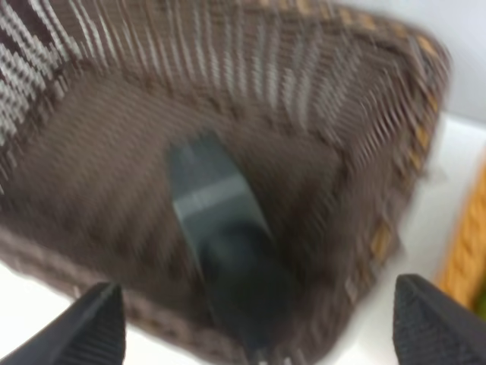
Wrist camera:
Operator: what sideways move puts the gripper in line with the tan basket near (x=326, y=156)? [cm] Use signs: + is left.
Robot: -5.7
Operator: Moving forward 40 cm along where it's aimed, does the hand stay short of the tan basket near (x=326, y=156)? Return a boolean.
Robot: false
